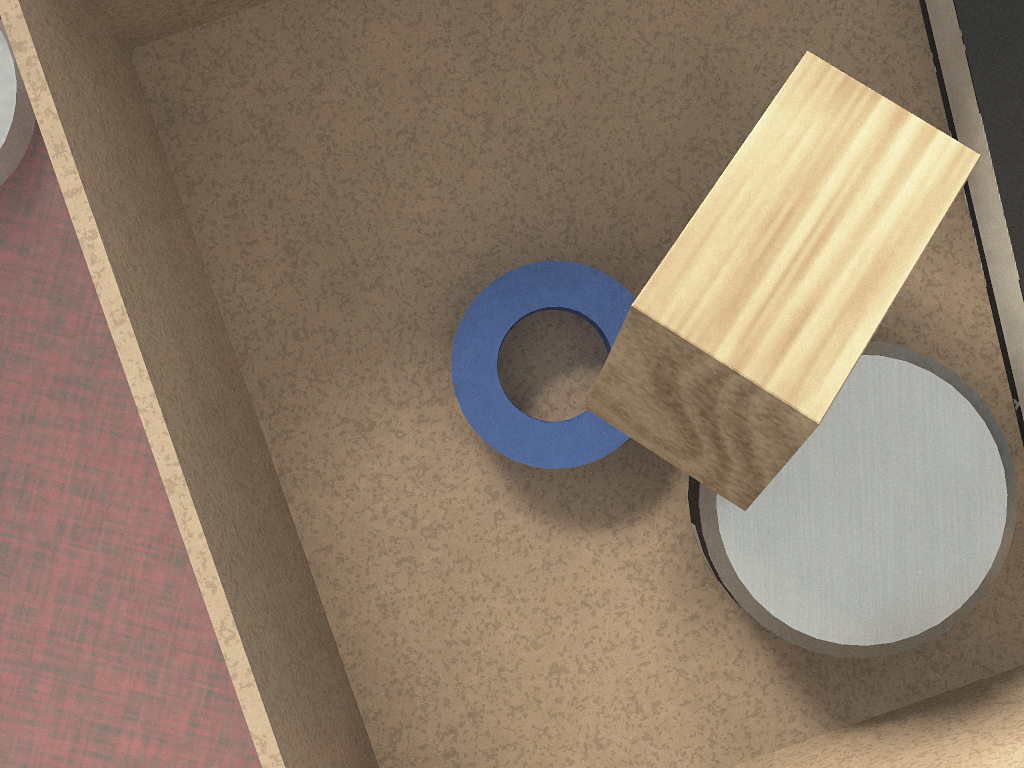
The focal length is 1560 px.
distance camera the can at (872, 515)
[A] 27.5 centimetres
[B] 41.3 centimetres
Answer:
B
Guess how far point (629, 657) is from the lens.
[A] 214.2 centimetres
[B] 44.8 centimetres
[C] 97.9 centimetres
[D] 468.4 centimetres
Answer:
B
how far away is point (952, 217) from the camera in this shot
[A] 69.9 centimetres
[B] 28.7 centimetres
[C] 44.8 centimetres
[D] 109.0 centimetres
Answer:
C
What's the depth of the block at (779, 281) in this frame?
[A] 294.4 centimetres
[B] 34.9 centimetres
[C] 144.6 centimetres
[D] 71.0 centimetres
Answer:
B
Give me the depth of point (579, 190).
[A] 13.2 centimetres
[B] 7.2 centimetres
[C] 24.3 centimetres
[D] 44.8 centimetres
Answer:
D
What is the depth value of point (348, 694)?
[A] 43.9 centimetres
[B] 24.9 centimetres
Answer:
A
